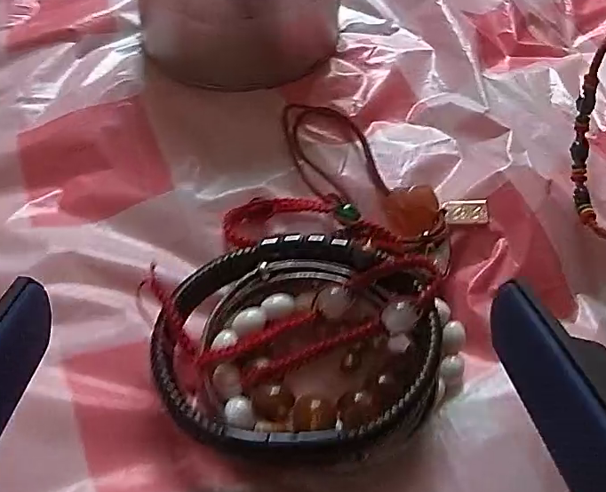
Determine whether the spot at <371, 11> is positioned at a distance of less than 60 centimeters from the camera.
yes
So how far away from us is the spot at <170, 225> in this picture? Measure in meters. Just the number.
0.191
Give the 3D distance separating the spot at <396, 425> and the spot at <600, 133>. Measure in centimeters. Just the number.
16.1
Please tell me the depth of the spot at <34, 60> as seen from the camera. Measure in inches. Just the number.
8.9
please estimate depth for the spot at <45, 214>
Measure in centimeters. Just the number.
18.7
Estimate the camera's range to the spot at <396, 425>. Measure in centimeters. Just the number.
13.5
